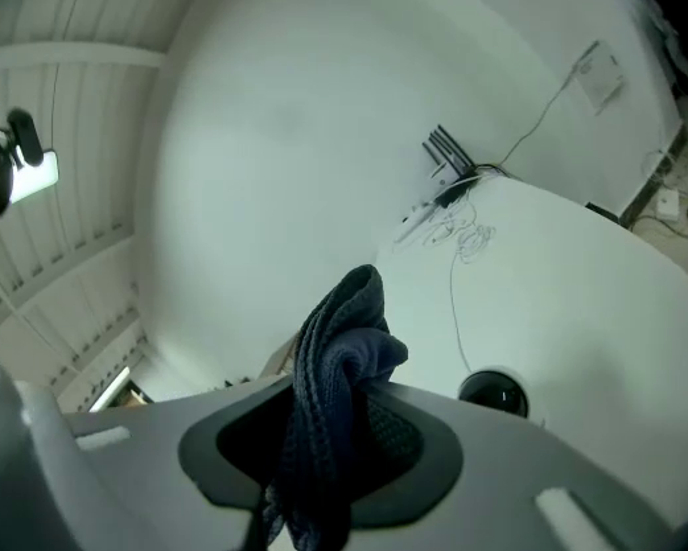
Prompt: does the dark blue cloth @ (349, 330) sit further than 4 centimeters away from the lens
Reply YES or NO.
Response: YES

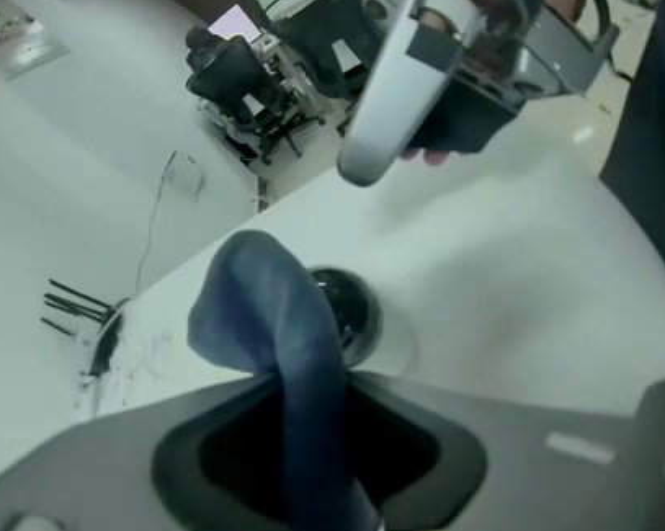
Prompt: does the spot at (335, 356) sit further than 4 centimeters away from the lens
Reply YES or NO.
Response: YES

